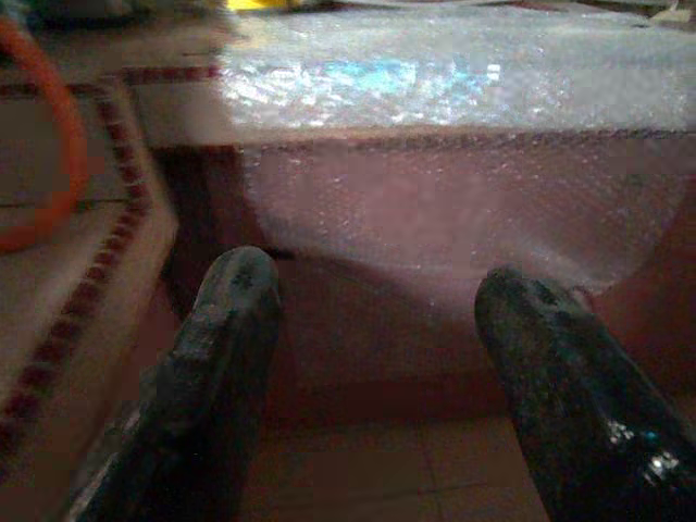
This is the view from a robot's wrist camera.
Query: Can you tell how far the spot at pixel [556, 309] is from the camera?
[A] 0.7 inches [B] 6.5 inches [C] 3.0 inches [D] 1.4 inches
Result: C
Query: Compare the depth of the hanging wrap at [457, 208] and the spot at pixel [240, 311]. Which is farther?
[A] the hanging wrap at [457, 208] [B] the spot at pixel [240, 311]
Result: A
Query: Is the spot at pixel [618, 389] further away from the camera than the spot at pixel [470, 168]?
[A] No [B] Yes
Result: A
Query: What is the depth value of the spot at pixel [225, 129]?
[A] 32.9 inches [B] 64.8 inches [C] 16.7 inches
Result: C
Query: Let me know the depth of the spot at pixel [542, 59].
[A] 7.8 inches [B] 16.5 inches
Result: B
